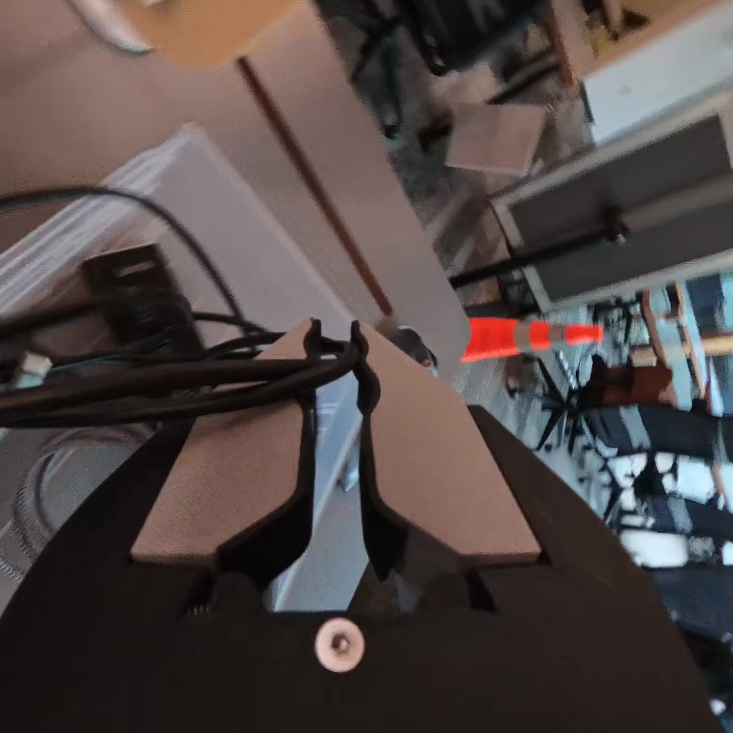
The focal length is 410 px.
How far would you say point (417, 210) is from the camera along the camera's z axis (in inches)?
81.94

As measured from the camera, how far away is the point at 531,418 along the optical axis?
9.245ft

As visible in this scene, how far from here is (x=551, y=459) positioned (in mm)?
3013

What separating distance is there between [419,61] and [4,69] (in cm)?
259.9

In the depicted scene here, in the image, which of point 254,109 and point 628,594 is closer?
point 628,594

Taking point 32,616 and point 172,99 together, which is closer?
point 32,616

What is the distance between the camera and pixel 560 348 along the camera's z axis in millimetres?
3438

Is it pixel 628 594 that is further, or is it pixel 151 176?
pixel 151 176

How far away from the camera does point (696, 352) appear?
4.10 meters

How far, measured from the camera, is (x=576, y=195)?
0.64 metres

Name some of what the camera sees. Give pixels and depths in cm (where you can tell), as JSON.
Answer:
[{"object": "small silvery plug", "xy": [31, 372], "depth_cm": 19.1}, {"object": "clear plastic bin", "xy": [188, 171]}, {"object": "black hub", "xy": [137, 298], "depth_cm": 26.6}]

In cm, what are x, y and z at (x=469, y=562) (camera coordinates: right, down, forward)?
(1.6, 3.0, 6.5)

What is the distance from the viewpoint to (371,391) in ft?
0.34

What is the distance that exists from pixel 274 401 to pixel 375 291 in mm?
426

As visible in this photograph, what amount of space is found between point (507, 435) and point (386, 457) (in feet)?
0.09

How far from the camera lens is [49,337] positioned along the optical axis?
0.24 metres

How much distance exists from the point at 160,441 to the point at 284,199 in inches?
15.03

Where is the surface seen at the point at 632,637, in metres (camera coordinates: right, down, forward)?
(0.035, 0.036, 0.057)
